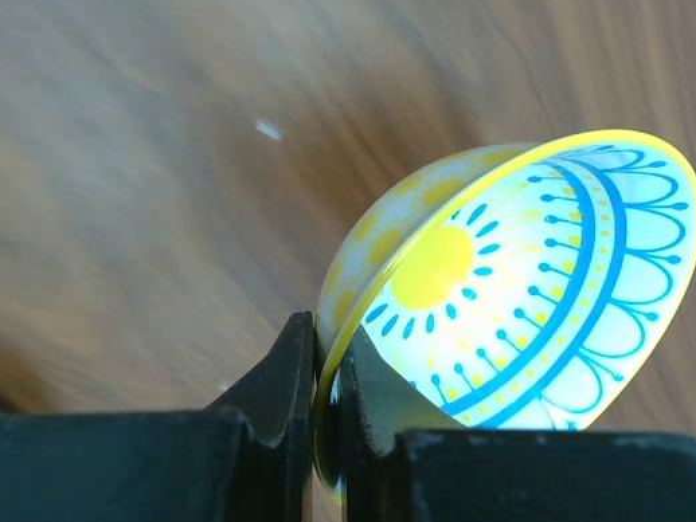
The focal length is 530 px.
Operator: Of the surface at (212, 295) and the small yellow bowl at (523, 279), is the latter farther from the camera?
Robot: Nope
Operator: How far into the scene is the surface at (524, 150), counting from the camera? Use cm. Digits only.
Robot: 10.4
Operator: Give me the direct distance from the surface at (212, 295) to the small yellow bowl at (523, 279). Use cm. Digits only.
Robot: 12.9
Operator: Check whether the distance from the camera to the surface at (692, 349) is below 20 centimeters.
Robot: Nope
